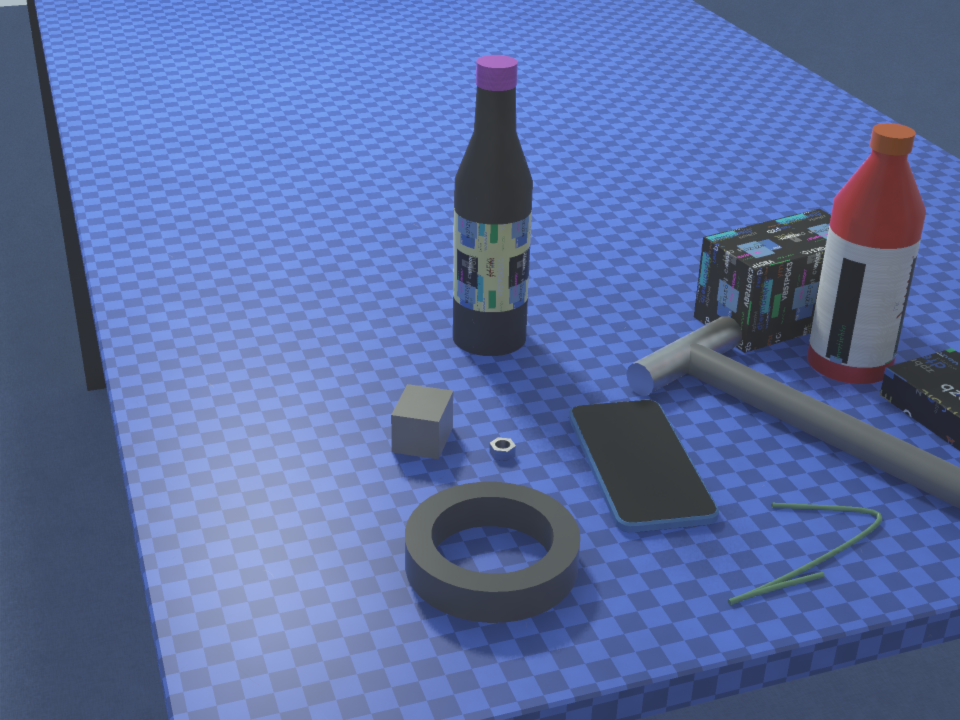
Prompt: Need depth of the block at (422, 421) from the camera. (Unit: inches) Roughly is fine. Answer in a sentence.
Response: The z-distance from the camera to the block at (422, 421) is 36in.

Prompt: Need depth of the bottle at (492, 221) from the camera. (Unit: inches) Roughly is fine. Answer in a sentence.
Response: The z-distance from the camera to the bottle at (492, 221) is 39in.

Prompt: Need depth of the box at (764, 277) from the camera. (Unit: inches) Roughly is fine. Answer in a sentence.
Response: The z-distance from the camera to the box at (764, 277) is 41in.

